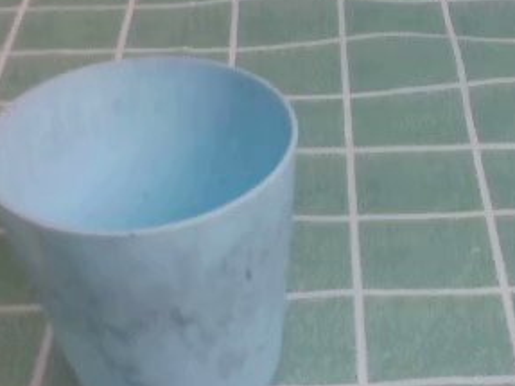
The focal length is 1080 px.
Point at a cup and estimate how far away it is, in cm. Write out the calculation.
Location: (151, 241)
Opposite edges: (11, 245), (289, 245)
Span in the image = 289 - 11 = 278 px
True span ≈ 7.2 cm
Depth = focal length · true span / span in the image = 1080 · 7.2 / 278 = 28.0 cm
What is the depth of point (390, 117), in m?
0.452
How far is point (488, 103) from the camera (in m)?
0.461
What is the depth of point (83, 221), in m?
0.318
